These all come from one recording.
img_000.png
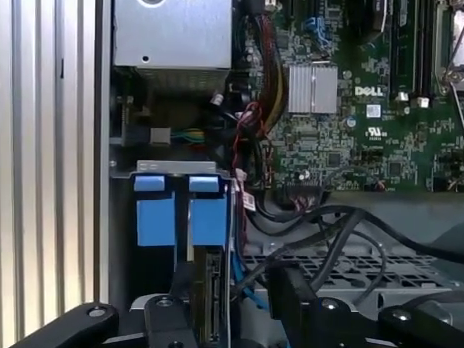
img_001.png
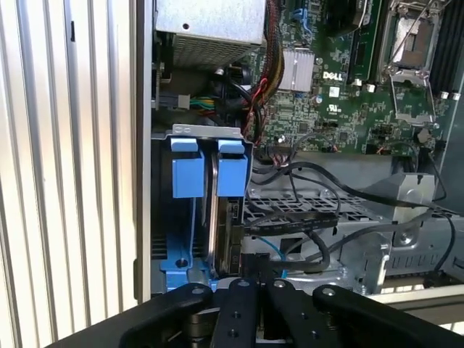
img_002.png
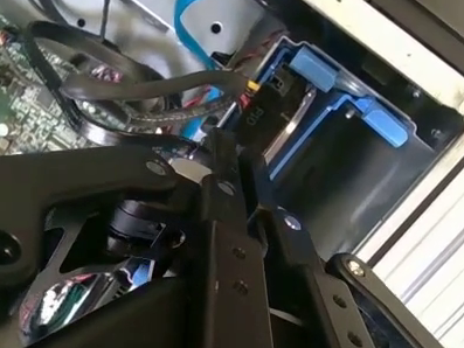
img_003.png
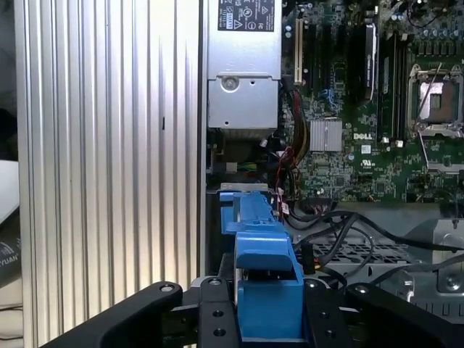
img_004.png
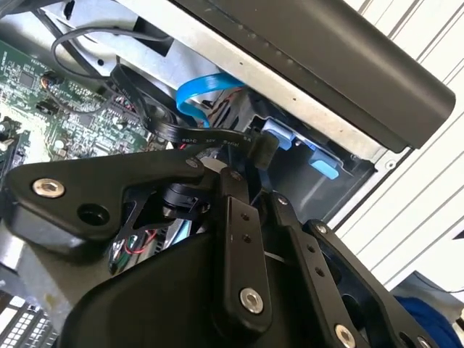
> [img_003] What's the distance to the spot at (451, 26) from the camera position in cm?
That's 39.8 centimeters.
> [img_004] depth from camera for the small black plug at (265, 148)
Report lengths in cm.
It's about 12.0 centimeters away.
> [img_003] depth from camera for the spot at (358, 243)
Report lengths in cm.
It's about 42.0 centimeters away.
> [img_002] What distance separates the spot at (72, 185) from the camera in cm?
Maybe 9.1 centimeters.
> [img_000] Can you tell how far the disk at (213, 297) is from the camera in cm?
Maybe 23.4 centimeters.
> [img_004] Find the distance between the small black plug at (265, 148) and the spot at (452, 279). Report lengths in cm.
61.8 centimeters
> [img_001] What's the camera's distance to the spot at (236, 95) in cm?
Somewhere near 27.4 centimeters.
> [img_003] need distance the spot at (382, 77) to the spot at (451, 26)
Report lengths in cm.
That's roughly 12.7 centimeters.
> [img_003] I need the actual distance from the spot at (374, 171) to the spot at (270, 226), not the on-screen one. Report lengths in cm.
approx 33.3 centimeters
